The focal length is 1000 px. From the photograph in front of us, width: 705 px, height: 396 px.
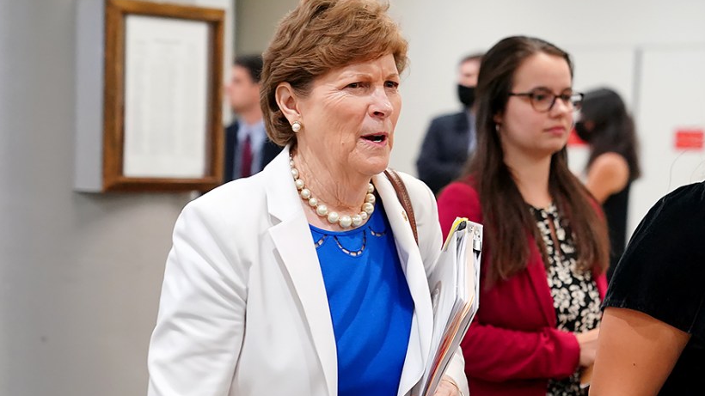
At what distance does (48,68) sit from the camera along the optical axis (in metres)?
3.32

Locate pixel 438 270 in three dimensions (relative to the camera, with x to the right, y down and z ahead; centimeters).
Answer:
(18, 15, 203)

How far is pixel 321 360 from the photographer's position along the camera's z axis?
179 centimetres

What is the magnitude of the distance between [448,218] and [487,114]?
0.34 metres

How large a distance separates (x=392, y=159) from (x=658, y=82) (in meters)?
2.26

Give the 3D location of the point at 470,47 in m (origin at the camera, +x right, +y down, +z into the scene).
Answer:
(0.94, -1.19, 7.92)

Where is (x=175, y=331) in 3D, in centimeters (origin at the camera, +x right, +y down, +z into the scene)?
(-32, 24, 179)

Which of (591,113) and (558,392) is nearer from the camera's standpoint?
(558,392)

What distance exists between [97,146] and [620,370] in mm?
2172

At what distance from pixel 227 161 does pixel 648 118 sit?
3.11 m

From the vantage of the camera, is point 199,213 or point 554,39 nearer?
point 199,213

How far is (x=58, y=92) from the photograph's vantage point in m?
3.34

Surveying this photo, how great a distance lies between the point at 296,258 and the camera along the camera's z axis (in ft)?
6.02

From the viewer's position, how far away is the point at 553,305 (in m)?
2.62

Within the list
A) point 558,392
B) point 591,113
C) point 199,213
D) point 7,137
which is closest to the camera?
point 199,213

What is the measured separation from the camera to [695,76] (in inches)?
278

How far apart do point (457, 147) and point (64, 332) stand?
2.95 meters

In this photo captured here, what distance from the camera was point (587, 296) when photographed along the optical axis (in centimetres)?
268

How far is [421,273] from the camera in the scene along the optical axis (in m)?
2.00

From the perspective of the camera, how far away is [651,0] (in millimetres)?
7220

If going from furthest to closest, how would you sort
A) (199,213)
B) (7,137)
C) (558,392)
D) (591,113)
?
(591,113)
(7,137)
(558,392)
(199,213)

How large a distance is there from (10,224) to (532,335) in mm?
1795

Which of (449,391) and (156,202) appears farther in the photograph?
(156,202)
